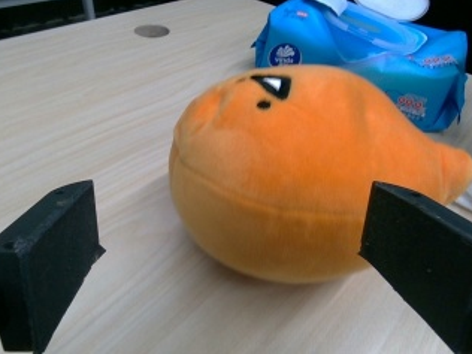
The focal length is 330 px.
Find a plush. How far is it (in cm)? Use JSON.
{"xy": [303, 171], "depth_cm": 12.7}
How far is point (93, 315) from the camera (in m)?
0.17
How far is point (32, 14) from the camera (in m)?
1.95
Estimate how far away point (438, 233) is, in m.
0.07
